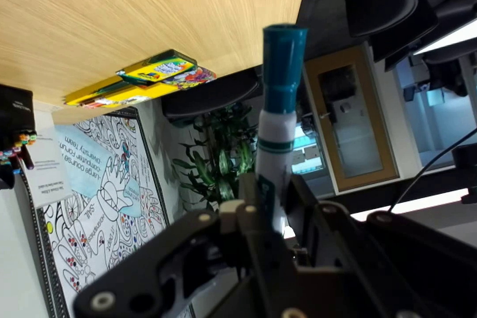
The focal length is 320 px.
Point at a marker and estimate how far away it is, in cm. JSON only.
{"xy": [284, 35], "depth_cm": 11.7}
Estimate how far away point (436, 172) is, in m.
0.42
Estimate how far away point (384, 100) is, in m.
4.58
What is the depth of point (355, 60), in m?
4.68
